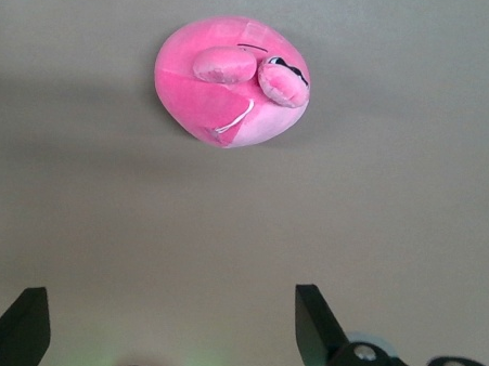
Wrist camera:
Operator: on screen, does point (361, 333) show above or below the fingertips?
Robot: below
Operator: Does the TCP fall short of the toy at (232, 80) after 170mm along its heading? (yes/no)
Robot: yes
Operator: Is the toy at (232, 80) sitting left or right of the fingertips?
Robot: right
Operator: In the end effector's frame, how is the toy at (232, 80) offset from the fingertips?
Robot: right 44mm; up 89mm; forward 245mm
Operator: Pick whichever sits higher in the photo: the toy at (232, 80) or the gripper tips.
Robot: the toy at (232, 80)
